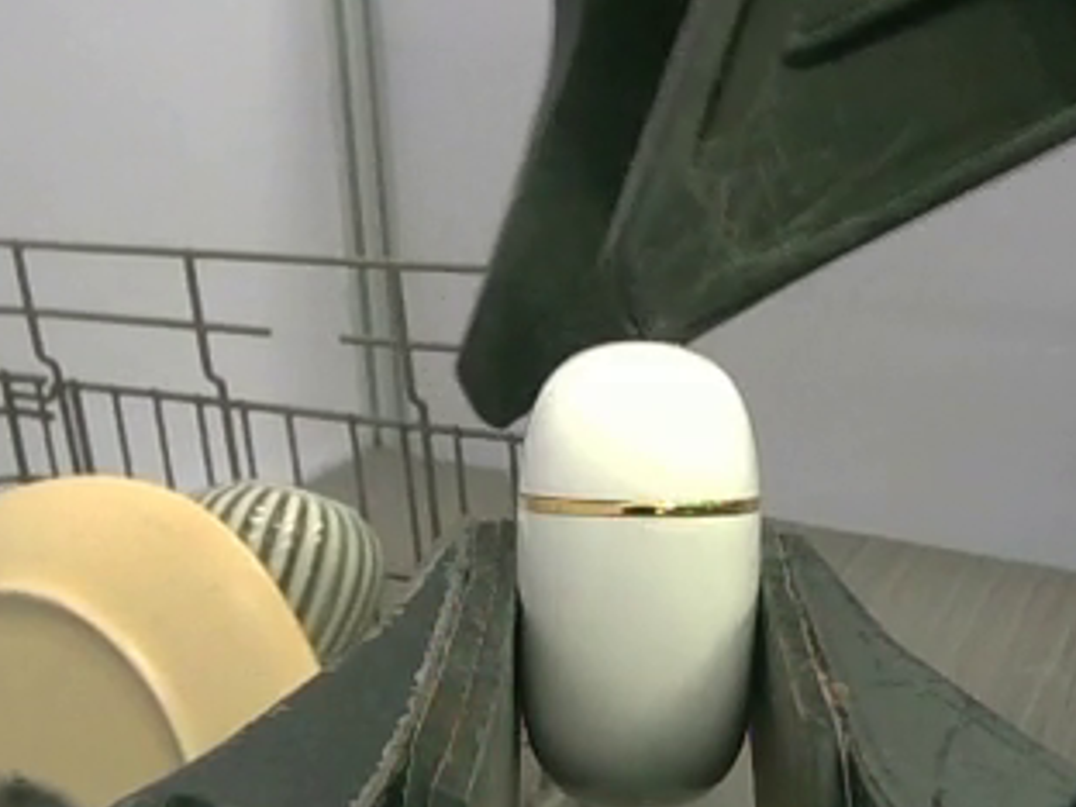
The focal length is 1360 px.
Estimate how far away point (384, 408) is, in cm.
108.6
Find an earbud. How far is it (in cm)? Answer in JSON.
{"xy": [639, 453], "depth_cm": 12.0}
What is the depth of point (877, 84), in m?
0.158
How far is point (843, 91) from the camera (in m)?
0.157
